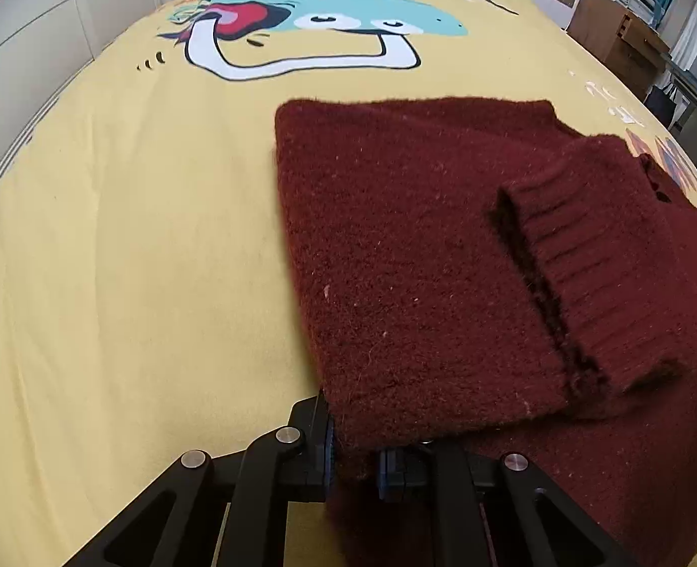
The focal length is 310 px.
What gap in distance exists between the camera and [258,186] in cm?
17.0

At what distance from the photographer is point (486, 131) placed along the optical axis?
178mm

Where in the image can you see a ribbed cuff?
(587, 277)

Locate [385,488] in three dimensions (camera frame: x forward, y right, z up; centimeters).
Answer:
(6.7, 0.9, -5.2)

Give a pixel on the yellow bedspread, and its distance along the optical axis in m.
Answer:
(114, 257), 0.150 m

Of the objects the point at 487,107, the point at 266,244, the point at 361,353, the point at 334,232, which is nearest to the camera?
the point at 361,353

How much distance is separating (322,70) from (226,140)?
121mm

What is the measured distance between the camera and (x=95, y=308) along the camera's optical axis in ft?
0.45

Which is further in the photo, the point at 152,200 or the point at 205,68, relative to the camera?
the point at 205,68

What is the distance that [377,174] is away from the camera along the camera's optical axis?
145 millimetres

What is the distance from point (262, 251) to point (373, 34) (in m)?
0.32

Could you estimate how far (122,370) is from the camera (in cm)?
12.5

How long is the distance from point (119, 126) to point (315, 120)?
0.727 feet

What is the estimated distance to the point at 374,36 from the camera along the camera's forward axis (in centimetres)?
28.4

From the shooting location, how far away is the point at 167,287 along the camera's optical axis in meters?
0.14

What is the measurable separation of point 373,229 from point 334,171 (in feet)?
0.12

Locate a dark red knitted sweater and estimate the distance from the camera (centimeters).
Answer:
(416, 267), 12.8 centimeters

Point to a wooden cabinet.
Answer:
[617,31]

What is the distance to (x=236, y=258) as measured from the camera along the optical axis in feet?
0.49

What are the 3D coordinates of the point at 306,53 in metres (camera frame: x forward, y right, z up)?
(0.252, -0.044, 0.236)

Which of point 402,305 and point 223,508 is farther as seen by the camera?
point 402,305
